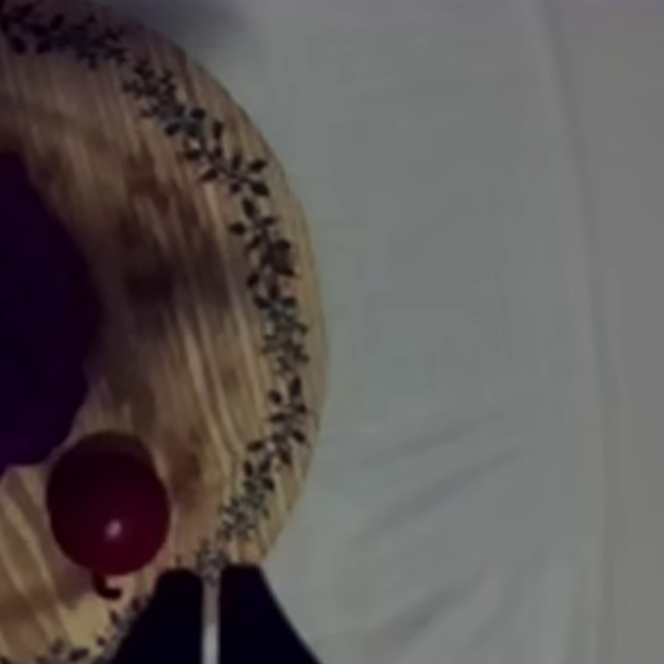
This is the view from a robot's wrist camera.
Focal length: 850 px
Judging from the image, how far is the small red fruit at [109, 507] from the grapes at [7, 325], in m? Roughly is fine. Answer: 0.08 m
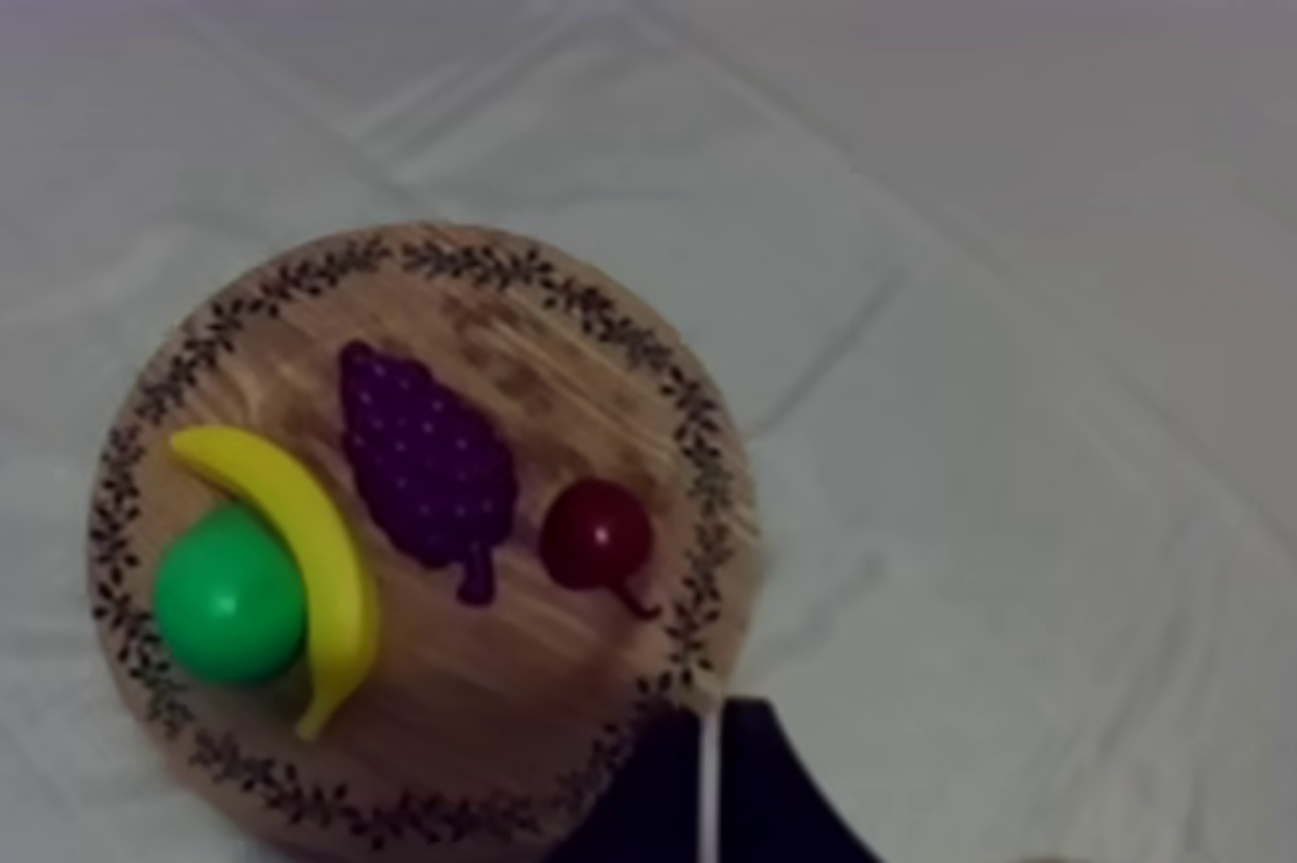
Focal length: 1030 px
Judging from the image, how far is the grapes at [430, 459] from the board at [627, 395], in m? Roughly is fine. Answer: 0.11 m
